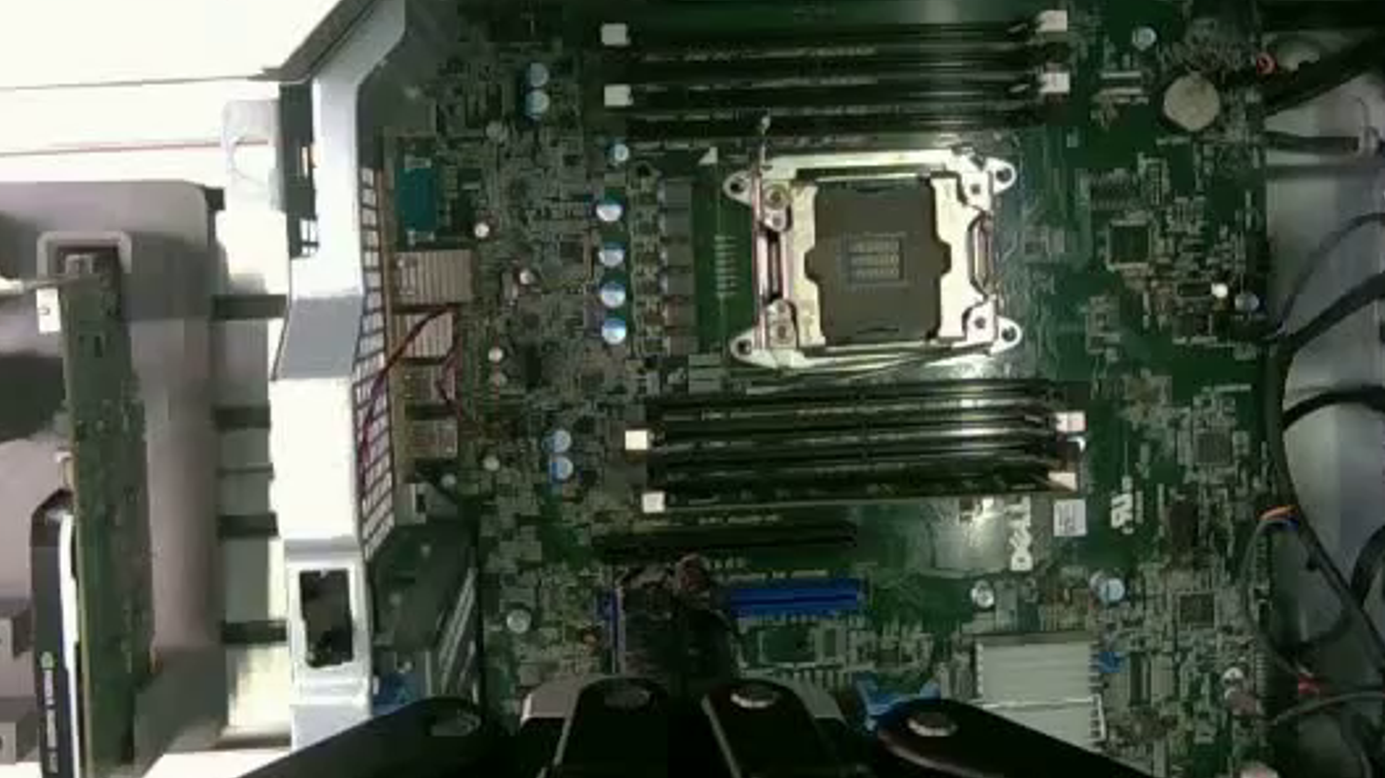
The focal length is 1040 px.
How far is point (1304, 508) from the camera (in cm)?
38.4
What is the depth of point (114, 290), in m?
0.32
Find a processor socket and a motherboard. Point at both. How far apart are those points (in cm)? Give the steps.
Processor socket: pixel (873, 243), depth: about 35.9 cm
Motherboard: pixel (826, 327), depth: about 36.0 cm
Offset across the image: about 3.3 cm
Depth offset = 36.0 - 35.9 = 0.1 cm
Distance = sqrt(offset across the image^2 + depth offset^2) = sqrt(3.3^2 + 0.1^2) = 3.3 cm
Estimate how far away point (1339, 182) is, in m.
0.38
